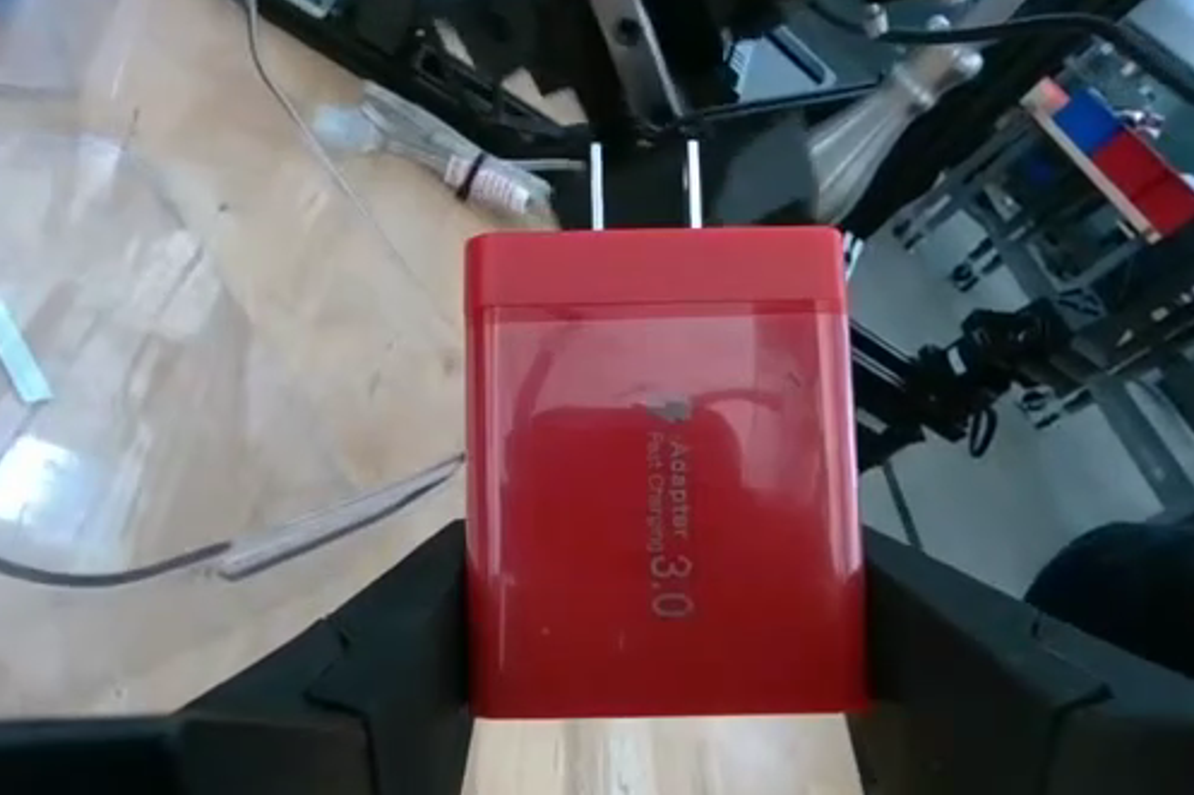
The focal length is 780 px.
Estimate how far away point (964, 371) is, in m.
0.724
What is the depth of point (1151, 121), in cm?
328.8
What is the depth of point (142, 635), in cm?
24.1
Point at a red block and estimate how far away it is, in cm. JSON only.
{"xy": [1127, 159], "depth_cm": 321.2}
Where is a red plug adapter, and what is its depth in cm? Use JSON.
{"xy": [669, 553], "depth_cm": 9.0}
